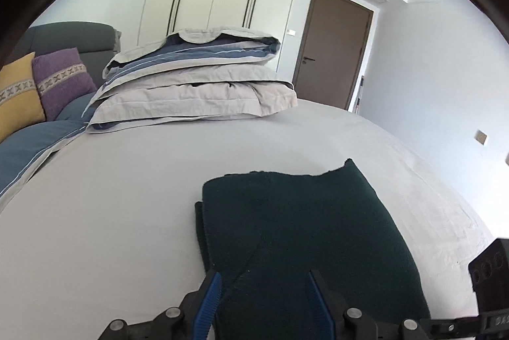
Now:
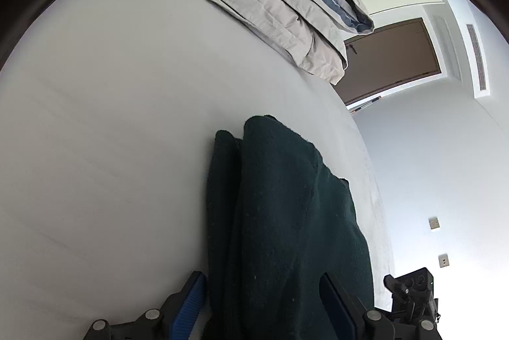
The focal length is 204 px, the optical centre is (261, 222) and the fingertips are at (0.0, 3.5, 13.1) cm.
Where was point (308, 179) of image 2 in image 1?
[259, 195]
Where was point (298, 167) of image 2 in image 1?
[245, 194]
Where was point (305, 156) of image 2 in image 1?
[254, 183]
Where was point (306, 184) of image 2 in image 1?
[258, 200]
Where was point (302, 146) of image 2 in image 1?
[249, 178]
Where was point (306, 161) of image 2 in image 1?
[254, 185]
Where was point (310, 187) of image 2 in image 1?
[263, 199]
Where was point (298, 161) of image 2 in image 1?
[244, 190]
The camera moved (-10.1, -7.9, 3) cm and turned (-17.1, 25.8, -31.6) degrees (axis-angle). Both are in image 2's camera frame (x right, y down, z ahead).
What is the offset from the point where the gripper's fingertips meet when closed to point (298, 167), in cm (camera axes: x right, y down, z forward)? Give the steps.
Same point in image 1: (245, 194)
Lens distortion: small
Corrected for the turn = (245, 194) rotated by (17.1, -25.8, 31.6) degrees = (182, 86)
Disparity in x = 182 - 298 = -116 px
Pixels from centre = 182 - 261 = -79 px
Depth = (focal length * move right - pixels from centre * move ahead) / disparity = (204 * (-10.1) - (-79) * 3) / (-116) = (-2060.4 - (-237)) / (-116) = -1823.4 / (-116) = 15.7 cm
Right of the camera ~ 2.9 cm
Down from the camera ~ -4.4 cm
Offset = (right, down, depth) - fingertips = (2.9, -4.4, 15.7) - (0.0, 3.5, 13.1) = (2.9, -7.9, 2.6) cm
Would the fingertips close on that exact spot? no
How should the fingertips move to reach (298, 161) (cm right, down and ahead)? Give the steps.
Same point in image 1: (244, 190)
Lens distortion: small
Corrected for the turn = (244, 190) rotated by (17.1, -25.8, 31.6) degrees = (183, 81)
Disparity in x = 183 - 298 = -115 px
Pixels from centre = 183 - 261 = -78 px
Depth = (focal length * move right - pixels from centre * move ahead) / disparity = (204 * (-10.1) - (-78) * 3) / (-115) = (-2060.4 - (-234)) / (-115) = -1826.4 / (-115) = 15.9 cm
Right of the camera ~ 3.0 cm
Down from the camera ~ -5.0 cm
Offset = (right, down, depth) - fingertips = (3.0, -5.0, 15.9) - (0.0, 3.5, 13.1) = (3.0, -8.5, 2.8) cm
Would the fingertips close on that exact spot? no
